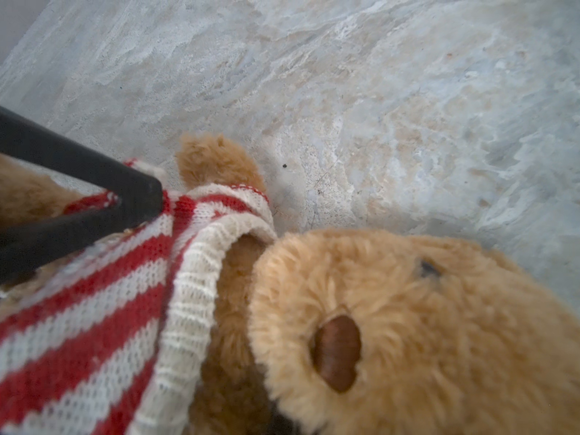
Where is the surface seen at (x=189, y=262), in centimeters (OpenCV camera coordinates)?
(-3.2, 1.4, 7.8)

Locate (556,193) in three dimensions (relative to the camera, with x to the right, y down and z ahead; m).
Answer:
(0.132, -0.011, 0.118)

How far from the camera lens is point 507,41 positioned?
15.8 centimetres

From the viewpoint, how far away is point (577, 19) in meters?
0.149

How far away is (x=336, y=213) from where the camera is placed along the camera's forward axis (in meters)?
0.150

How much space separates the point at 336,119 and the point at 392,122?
0.124ft

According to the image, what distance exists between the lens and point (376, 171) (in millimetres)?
152

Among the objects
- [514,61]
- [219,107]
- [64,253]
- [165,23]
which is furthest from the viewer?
[165,23]

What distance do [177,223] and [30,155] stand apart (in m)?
0.045

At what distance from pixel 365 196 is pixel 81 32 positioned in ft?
1.551

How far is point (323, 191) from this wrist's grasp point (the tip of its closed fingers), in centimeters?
10.1

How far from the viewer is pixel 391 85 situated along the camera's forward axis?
17.3 centimetres

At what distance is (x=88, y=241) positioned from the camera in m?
0.087

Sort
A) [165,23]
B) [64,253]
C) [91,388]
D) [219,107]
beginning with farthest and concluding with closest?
[165,23]
[219,107]
[64,253]
[91,388]

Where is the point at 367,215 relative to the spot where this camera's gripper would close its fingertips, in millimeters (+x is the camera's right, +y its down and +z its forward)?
(45, -57, 53)

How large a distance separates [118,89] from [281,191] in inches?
9.75

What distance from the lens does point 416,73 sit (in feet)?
0.558

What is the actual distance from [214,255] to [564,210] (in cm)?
16.2

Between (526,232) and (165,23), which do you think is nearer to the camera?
(526,232)

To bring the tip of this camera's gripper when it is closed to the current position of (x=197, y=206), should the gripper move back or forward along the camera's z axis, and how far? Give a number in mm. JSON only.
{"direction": "forward", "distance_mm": 21}

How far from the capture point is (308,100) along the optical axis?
192 mm

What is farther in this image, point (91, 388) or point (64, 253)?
point (64, 253)

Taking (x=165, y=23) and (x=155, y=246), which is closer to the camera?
(x=155, y=246)

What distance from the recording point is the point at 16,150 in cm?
7.1

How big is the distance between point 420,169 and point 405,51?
0.091 m

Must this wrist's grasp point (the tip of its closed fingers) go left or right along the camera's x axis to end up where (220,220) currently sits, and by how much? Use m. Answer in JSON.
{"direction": "left", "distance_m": 0.027}

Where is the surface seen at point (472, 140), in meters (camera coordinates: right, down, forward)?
(0.106, -0.041, 0.141)
